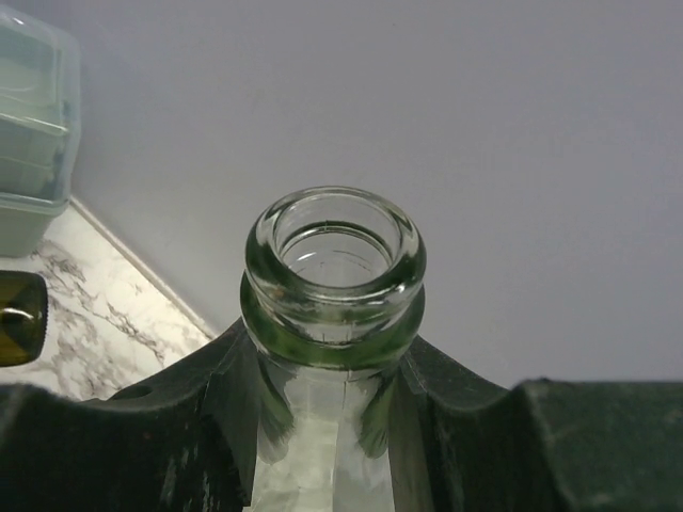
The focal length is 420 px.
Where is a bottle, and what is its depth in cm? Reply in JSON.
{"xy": [333, 292], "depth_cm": 9.0}
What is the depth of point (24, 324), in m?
0.30
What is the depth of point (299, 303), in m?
0.09
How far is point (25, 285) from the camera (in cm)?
31.0
